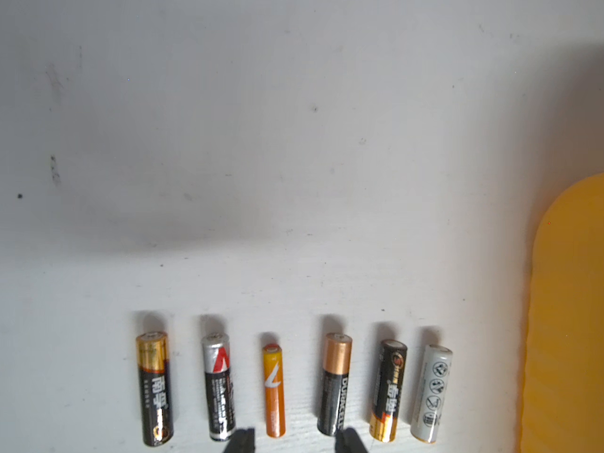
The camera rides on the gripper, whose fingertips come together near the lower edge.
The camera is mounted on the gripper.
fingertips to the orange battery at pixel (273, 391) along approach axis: 0.053 m.
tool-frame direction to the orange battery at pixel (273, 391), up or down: Down.
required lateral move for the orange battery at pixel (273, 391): Left.
